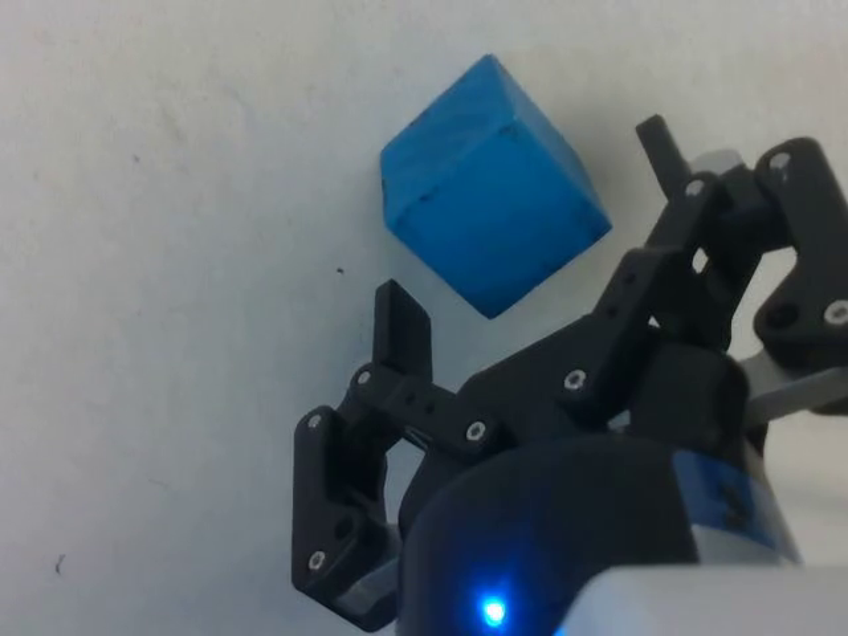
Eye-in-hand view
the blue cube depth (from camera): 9.0 inches
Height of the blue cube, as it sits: 1.9 inches
